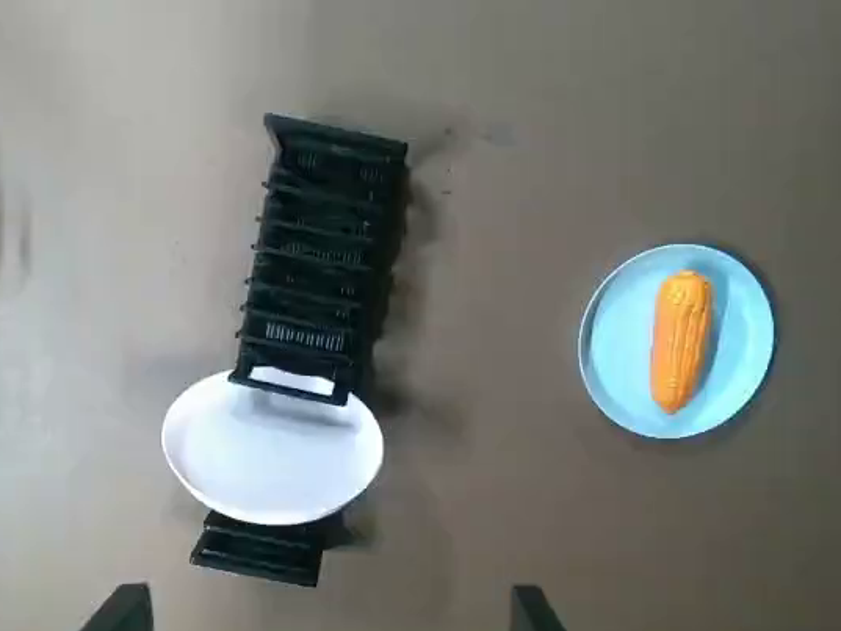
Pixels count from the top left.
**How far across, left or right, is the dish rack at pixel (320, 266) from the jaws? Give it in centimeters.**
Left by 4 centimeters

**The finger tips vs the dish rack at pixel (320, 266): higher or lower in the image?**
Lower

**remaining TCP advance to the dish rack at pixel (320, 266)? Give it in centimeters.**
41 centimeters

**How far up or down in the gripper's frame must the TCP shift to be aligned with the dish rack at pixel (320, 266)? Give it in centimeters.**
Up by 11 centimeters

